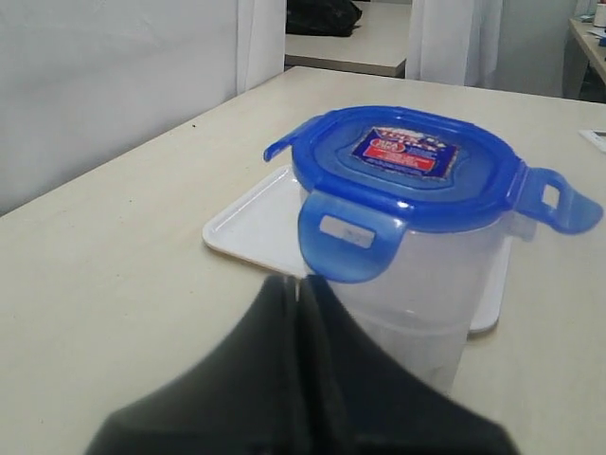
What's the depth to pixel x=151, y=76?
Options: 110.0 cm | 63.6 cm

63.6 cm

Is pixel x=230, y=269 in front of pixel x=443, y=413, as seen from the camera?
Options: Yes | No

No

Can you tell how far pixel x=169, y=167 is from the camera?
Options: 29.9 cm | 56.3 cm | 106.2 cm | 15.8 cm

56.3 cm

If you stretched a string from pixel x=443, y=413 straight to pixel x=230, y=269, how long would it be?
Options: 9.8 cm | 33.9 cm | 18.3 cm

33.9 cm

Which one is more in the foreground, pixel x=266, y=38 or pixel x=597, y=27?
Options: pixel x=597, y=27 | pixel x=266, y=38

pixel x=266, y=38

